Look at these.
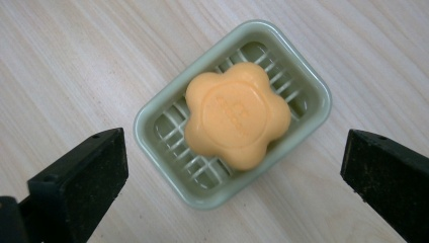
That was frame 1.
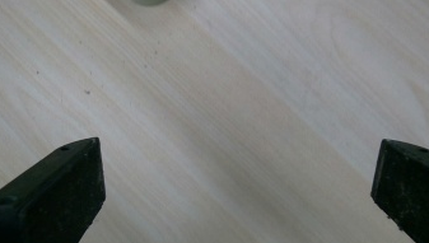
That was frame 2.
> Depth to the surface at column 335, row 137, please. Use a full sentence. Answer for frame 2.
The photo places the surface at column 335, row 137 at a depth of 0.188 meters.
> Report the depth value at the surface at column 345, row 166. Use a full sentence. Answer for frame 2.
From the lens, the surface at column 345, row 166 is about 0.186 meters away.
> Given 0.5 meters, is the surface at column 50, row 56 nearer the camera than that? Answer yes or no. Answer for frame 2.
yes
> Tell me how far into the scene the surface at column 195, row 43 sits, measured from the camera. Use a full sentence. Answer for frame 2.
The camera depth at the surface at column 195, row 43 is 0.198 meters.
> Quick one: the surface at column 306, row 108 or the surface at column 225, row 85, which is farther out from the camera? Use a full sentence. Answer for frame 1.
Seen from the camera, of the surface at column 225, row 85 and the surface at column 306, row 108 the further one is the surface at column 306, row 108.
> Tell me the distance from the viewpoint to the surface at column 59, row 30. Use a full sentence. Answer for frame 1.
In camera coordinates, the surface at column 59, row 30 has a depth of 0.188 meters.
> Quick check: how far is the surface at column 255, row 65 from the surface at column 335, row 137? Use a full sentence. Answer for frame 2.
From the surface at column 255, row 65 to the surface at column 335, row 137 it is 0.073 meters.
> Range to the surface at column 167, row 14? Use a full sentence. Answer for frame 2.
In camera coordinates, the surface at column 167, row 14 has a depth of 0.200 meters.
